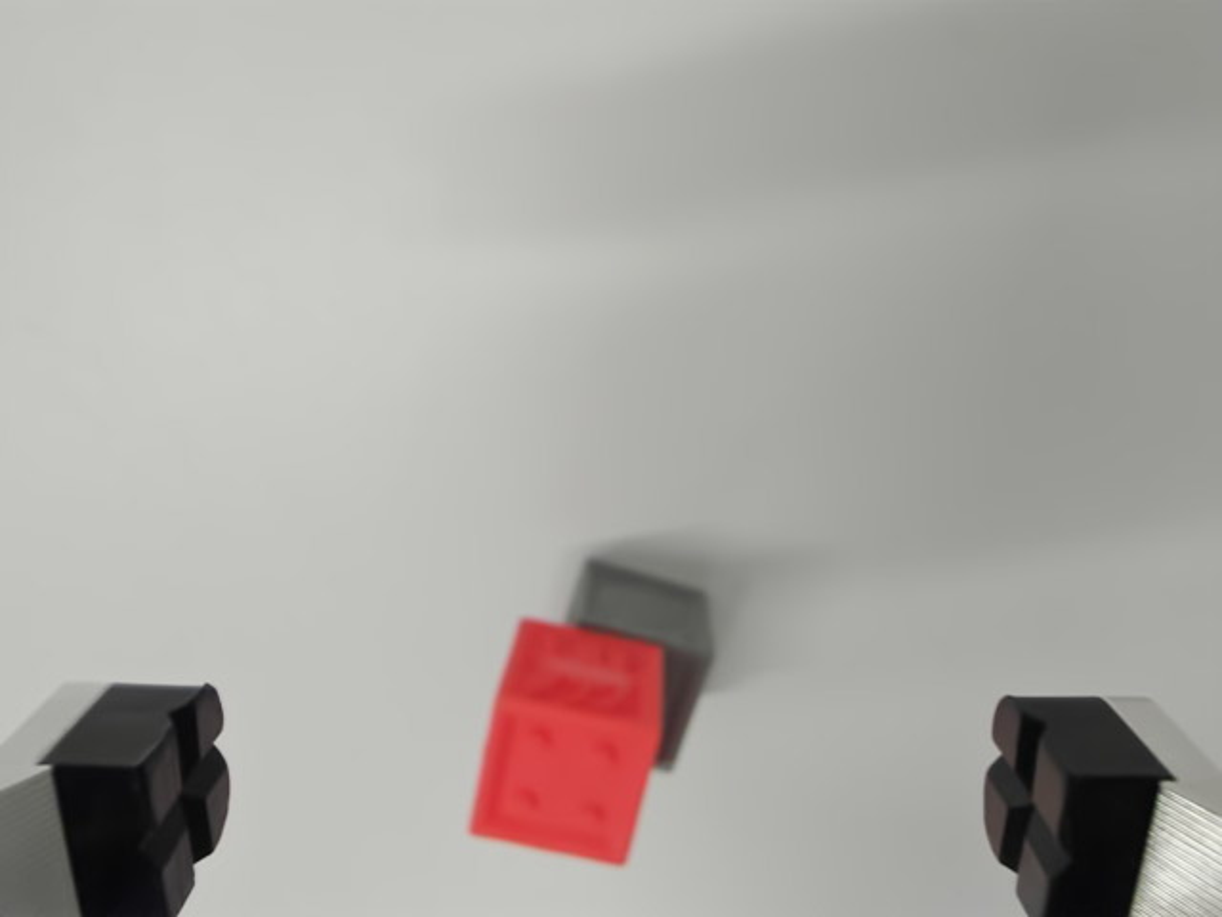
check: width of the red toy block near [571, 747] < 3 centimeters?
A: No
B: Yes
A
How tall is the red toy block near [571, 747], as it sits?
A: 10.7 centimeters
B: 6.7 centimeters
A
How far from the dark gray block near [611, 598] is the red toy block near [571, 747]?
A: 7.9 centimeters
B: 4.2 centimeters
A
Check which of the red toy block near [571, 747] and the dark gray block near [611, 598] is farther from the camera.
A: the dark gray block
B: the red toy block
A
